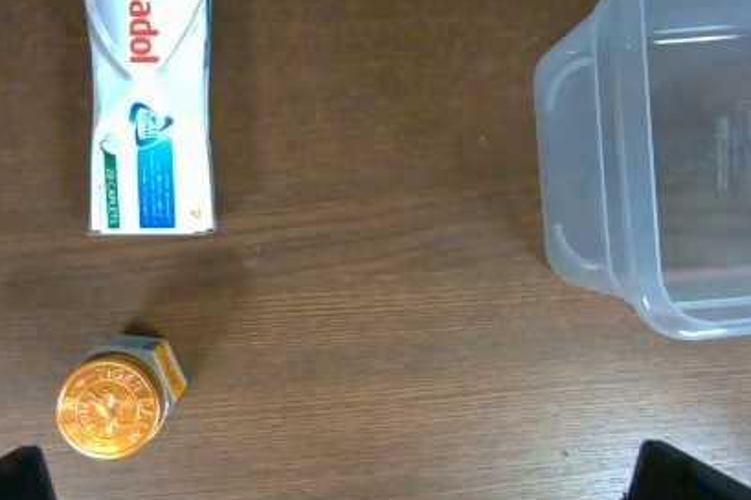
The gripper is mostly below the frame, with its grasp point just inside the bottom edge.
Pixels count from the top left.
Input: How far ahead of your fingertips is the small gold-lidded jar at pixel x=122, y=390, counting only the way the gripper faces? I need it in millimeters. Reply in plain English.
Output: In the pointing direction, the distance still to close between the jaws and the small gold-lidded jar at pixel x=122, y=390 is 108mm.
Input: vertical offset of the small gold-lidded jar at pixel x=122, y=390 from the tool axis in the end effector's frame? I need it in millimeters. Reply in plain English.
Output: For the arm to point straight at the small gold-lidded jar at pixel x=122, y=390, its up/down shift in the end effector's frame is 67mm down.
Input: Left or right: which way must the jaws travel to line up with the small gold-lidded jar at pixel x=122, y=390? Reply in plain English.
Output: With respect to the fingers, the small gold-lidded jar at pixel x=122, y=390 is located on the left.
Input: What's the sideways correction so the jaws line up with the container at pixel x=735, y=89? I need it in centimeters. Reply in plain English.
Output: To line the gripper up with the container at pixel x=735, y=89, it needs to move 19.2cm to the right.
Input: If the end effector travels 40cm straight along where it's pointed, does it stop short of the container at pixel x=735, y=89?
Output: No.
